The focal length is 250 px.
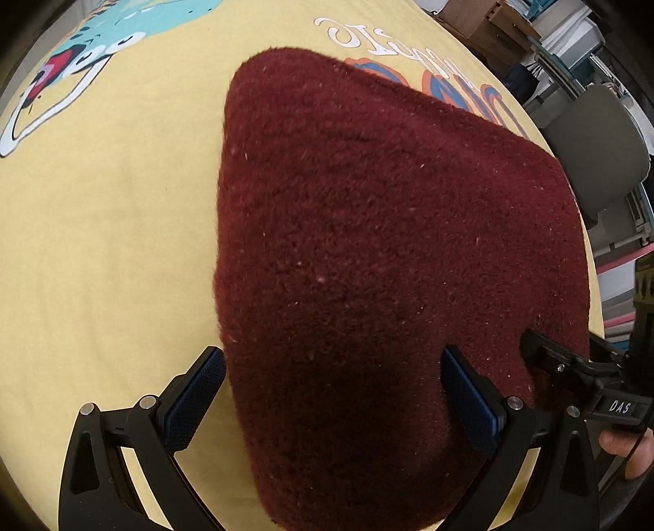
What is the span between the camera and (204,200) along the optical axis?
10.2 cm

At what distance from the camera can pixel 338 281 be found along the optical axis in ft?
0.329

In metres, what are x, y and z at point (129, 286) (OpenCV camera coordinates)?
(-0.088, 0.004, 0.084)

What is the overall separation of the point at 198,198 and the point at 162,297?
0.048 metres

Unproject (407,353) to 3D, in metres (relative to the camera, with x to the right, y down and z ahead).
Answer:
(0.034, 0.035, 0.104)

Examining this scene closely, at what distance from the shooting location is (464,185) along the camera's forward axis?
0.132 meters

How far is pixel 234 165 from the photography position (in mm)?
105

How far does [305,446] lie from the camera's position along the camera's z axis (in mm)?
84

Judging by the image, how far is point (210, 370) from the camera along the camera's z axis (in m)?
0.082

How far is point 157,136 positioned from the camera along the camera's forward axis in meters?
0.104

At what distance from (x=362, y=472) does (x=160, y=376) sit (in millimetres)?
97

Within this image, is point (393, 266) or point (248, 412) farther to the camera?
point (393, 266)

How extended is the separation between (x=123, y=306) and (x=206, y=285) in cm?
4.2

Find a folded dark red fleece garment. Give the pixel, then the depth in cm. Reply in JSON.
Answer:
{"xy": [388, 245], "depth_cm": 11.0}

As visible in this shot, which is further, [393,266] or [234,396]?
[393,266]

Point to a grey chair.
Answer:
(593, 135)

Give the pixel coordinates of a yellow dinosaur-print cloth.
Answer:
(102,245)

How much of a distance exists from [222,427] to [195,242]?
80 mm

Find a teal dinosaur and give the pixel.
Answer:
[122, 24]

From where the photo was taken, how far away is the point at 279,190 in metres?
0.103
